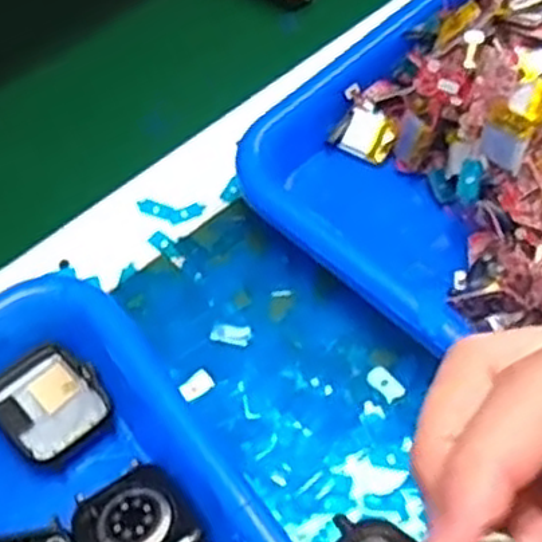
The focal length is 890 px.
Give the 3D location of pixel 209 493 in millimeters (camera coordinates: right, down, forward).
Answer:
(-21, 75, 305)

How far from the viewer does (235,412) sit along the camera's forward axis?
1.118 feet

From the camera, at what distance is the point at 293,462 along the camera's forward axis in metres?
0.328

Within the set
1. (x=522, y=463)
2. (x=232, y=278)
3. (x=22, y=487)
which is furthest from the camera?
(x=232, y=278)

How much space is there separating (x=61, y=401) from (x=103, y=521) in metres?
0.056

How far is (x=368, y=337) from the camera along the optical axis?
355 mm

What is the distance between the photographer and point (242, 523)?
11.66 inches

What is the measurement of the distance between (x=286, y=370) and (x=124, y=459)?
0.230 feet

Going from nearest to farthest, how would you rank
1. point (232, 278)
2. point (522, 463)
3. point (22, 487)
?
point (522, 463)
point (22, 487)
point (232, 278)

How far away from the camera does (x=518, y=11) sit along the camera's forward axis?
0.362m

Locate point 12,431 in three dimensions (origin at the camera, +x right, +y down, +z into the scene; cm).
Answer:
(-9.5, 5.9, 33.1)

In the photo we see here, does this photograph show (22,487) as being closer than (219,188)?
Yes

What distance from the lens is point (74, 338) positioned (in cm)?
34.0

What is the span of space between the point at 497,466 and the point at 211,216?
0.227 m

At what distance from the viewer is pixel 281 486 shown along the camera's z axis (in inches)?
12.67

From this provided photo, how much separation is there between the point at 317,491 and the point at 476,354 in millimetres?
117

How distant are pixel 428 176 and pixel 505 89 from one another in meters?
0.055

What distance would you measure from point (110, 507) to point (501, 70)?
214 millimetres

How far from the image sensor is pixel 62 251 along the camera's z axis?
1.261 ft

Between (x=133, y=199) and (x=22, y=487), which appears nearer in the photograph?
(x=22, y=487)

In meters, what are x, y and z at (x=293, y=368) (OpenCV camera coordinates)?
(0.009, 0.038, 0.351)

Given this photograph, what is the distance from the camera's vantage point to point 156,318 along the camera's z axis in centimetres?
36.6
